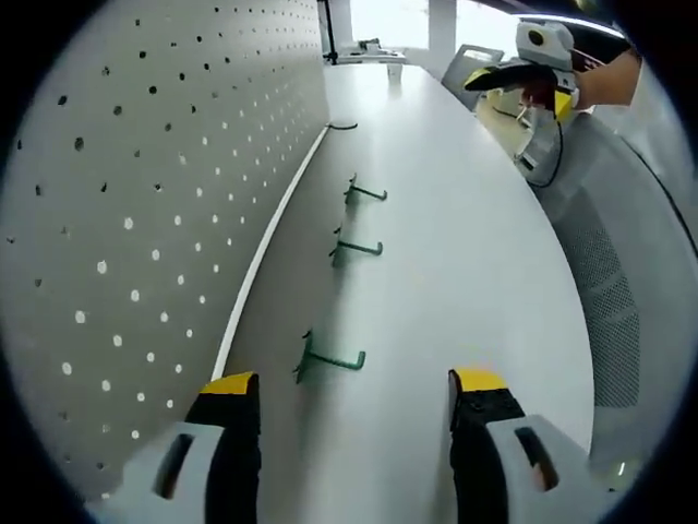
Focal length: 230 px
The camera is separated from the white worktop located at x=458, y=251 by 0.207 m.
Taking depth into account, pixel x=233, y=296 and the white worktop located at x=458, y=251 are 0.209 m apart.
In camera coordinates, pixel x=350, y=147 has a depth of 0.335 m.
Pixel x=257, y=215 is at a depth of 0.203 m.
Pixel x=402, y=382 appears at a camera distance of 0.146 m.
